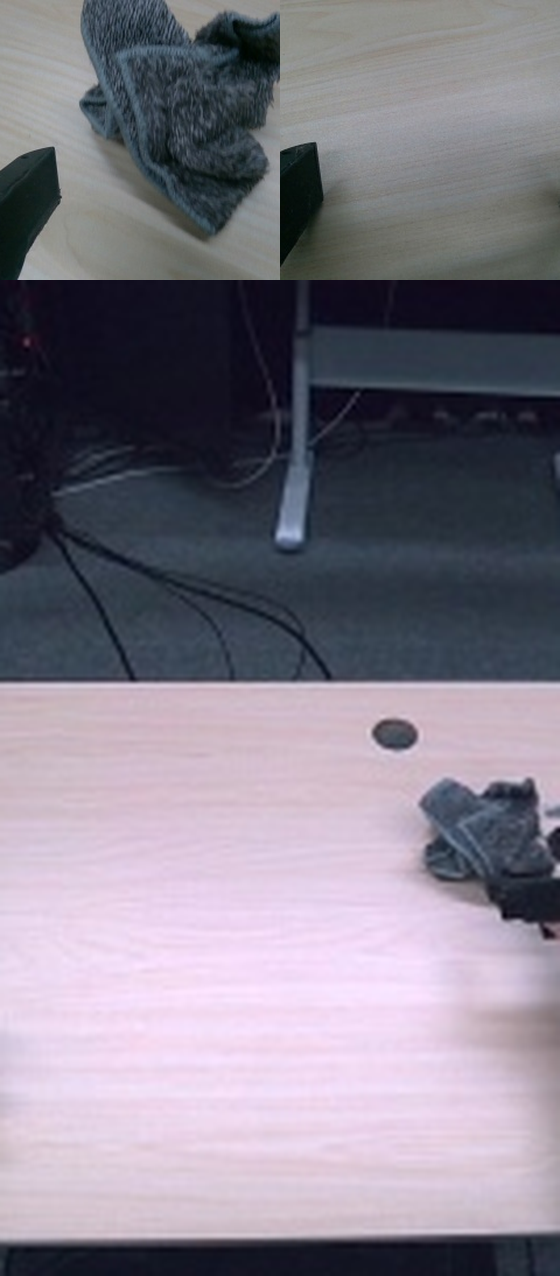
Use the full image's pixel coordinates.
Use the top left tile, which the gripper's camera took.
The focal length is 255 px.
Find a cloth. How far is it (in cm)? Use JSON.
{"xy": [189, 110], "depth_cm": 14.5}
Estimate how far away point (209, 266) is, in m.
0.14
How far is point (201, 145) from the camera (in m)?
0.15
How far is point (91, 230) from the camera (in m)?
0.15
